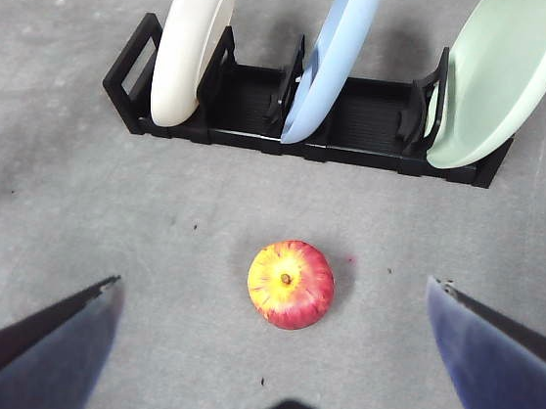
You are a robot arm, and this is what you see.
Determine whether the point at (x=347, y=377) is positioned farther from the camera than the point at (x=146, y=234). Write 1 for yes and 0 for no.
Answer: 0
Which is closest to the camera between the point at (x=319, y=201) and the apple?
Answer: apple
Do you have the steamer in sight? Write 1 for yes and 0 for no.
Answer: 0
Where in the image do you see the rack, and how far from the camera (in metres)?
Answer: (x=250, y=102), 0.52 m
